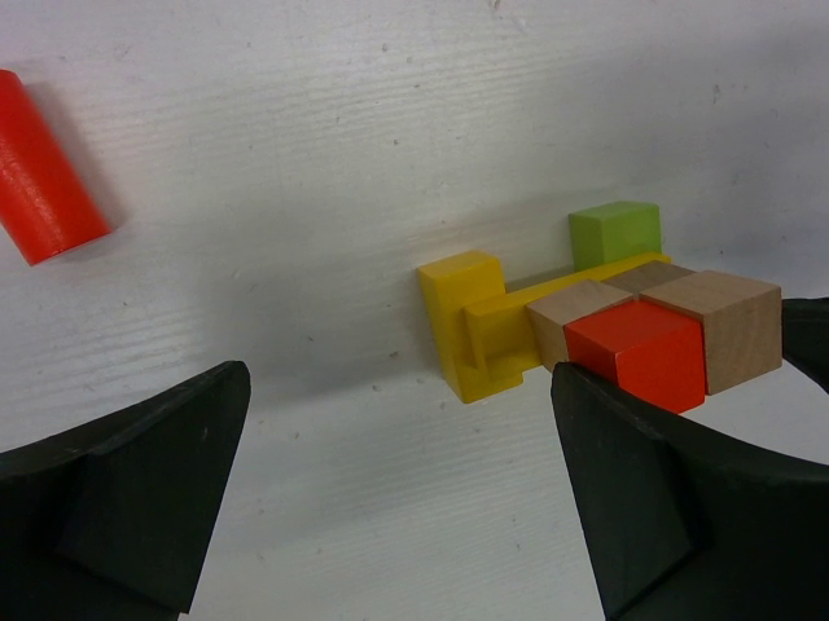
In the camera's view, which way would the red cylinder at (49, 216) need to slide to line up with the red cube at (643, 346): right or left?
Right.
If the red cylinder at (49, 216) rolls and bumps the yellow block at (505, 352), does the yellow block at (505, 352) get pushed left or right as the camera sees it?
Right.
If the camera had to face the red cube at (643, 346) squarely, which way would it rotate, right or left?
Right.
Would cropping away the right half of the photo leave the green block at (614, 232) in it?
No.
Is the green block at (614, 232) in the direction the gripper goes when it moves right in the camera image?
Yes.
